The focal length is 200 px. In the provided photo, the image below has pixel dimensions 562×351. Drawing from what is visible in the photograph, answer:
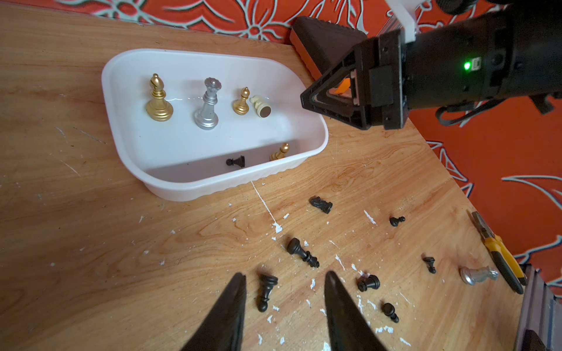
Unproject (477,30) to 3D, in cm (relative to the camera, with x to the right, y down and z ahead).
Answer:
(12.4, -8.4, 12.6)

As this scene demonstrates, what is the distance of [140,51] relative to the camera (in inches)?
8.26

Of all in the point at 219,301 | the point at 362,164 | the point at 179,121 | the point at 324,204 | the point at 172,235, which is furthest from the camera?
the point at 362,164

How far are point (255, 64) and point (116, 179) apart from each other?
224 mm

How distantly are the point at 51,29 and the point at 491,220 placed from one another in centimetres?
97.5

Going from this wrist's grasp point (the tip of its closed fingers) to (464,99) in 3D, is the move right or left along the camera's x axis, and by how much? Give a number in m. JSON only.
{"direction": "right", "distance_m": 0.127}

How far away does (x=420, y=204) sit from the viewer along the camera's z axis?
1.360 feet

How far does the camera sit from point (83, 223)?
17.9 centimetres

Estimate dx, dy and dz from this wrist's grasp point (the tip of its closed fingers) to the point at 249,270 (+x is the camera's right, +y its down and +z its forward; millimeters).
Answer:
(-39, 55, 125)

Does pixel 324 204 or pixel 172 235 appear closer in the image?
pixel 172 235

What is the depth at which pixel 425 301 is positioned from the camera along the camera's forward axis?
0.305 metres

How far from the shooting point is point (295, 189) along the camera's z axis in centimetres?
29.6

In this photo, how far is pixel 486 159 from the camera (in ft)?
1.758

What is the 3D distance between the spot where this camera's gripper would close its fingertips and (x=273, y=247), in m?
0.153

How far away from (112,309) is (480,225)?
66.9 cm

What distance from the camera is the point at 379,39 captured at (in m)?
0.141

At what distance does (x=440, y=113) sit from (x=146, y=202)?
288mm

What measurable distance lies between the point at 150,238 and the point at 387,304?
0.301 m

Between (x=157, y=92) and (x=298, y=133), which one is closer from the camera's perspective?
(x=157, y=92)

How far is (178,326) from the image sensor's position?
17.5 centimetres

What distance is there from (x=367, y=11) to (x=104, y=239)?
2.407ft

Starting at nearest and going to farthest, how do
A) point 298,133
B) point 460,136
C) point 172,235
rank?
point 172,235
point 298,133
point 460,136

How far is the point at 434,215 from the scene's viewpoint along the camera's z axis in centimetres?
41.7

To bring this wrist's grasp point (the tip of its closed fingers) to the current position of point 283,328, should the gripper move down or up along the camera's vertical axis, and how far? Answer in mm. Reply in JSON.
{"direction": "down", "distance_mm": 107}

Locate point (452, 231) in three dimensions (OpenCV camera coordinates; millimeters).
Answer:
(358, 124, 419)

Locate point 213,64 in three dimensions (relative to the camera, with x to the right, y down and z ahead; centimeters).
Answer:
(-9.4, -13.1, 26.2)

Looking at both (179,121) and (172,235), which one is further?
(179,121)
